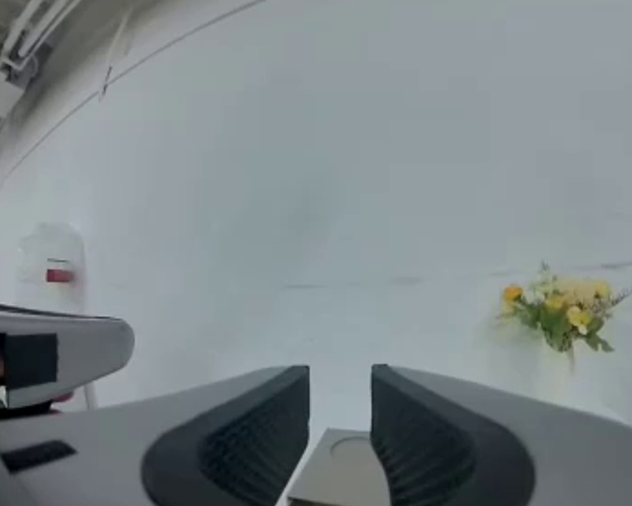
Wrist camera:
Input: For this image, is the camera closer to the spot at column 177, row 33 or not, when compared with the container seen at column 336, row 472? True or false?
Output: false
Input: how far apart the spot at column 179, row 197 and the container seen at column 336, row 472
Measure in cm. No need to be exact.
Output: About 85cm.
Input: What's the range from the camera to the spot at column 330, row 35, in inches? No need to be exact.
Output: I'd say 28in.
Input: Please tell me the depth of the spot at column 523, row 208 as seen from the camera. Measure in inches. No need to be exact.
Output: About 19in.
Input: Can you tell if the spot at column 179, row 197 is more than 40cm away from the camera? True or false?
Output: true
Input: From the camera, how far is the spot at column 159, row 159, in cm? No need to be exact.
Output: That's 90cm.
